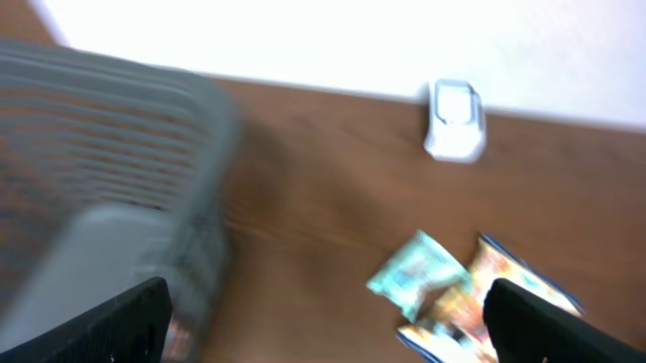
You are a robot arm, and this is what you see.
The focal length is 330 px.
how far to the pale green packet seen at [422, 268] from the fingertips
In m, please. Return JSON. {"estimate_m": 0.430}
